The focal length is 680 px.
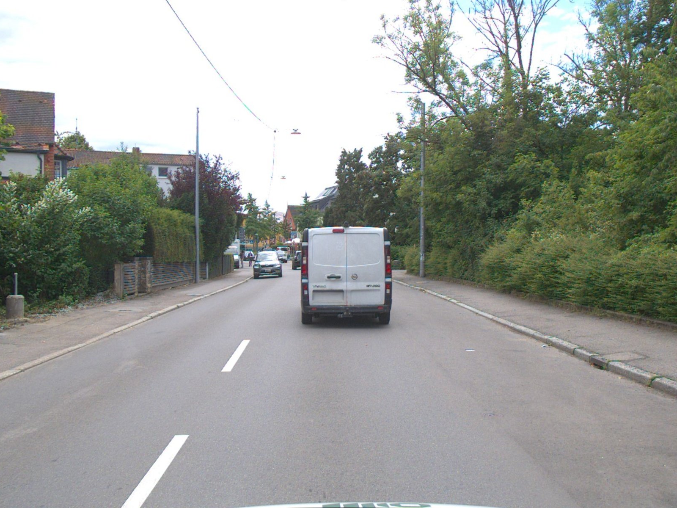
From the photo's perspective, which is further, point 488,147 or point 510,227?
point 488,147

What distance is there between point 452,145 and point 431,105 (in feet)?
19.7

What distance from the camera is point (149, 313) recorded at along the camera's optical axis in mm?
17596

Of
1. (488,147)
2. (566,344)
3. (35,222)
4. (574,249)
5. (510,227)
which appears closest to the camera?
(566,344)

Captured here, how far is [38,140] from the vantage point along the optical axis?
37.8 m

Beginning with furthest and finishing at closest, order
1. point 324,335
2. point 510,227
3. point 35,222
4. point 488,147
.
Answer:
point 488,147, point 510,227, point 35,222, point 324,335

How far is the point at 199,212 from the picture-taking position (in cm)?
3353

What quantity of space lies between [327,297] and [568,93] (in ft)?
56.7

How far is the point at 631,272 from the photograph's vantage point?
13502 millimetres

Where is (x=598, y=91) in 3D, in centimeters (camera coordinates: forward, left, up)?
(2596, -991, 589)

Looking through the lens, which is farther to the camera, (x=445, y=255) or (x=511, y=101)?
(x=445, y=255)

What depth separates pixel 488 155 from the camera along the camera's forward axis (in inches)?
1075

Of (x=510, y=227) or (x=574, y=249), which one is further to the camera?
(x=510, y=227)

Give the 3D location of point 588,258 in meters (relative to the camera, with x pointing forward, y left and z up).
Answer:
(15.83, -5.80, -0.11)

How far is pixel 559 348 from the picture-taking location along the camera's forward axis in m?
11.5

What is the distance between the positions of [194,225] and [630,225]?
22702 millimetres

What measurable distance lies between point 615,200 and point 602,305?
2.27 metres

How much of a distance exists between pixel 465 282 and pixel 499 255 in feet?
21.2

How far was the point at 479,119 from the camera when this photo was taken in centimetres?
2755

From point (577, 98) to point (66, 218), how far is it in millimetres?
19742

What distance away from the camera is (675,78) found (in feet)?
50.9

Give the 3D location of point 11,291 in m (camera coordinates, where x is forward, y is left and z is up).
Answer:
(18.59, 8.88, -0.97)

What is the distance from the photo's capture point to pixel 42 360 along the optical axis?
10401 millimetres
